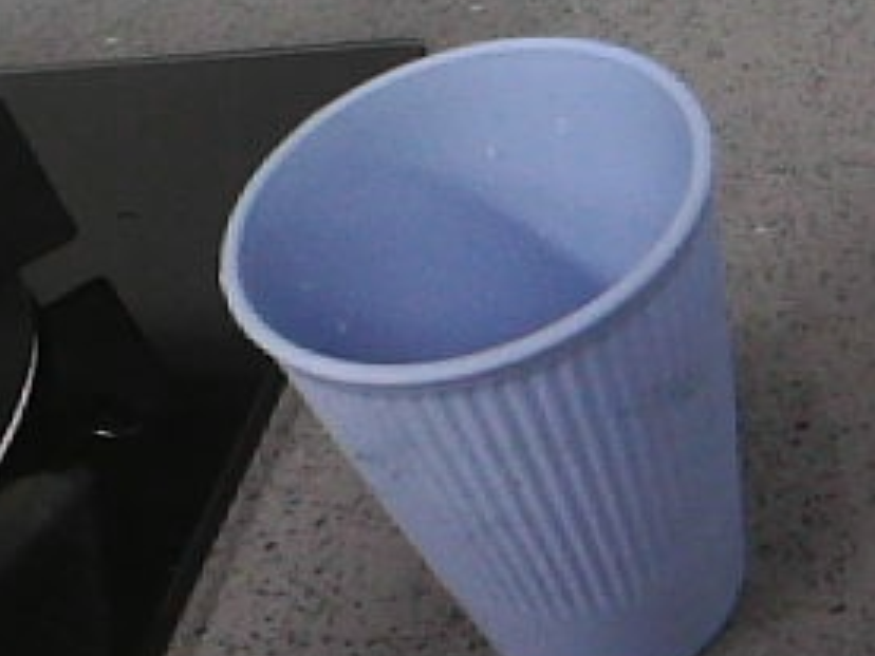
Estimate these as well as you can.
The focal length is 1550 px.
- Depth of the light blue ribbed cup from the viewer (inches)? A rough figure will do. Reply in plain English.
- Relative to the camera, the light blue ribbed cup sits at a depth of 12 in.
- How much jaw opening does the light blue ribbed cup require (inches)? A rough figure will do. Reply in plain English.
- Width-wise, the light blue ribbed cup comes in at 3 in.
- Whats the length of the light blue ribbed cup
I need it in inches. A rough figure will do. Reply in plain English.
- Tip to tip, the light blue ribbed cup measures about 5 in.
